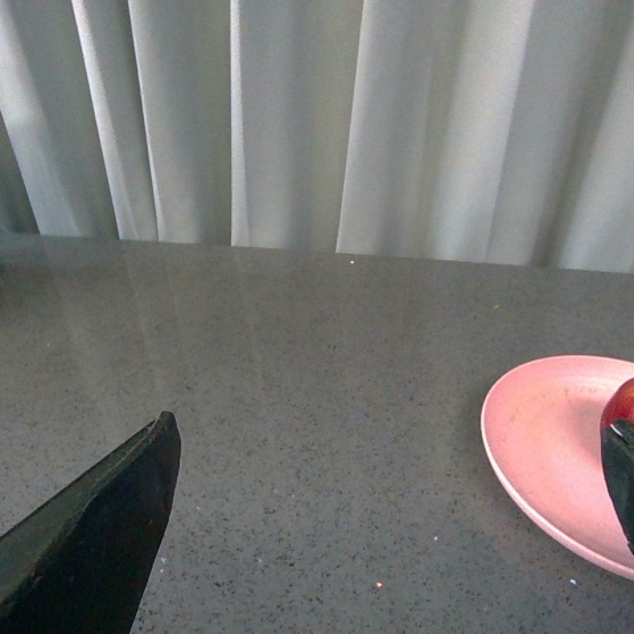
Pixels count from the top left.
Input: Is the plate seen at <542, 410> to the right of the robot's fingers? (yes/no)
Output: Yes.
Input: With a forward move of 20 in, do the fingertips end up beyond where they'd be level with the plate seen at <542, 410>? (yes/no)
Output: Yes.
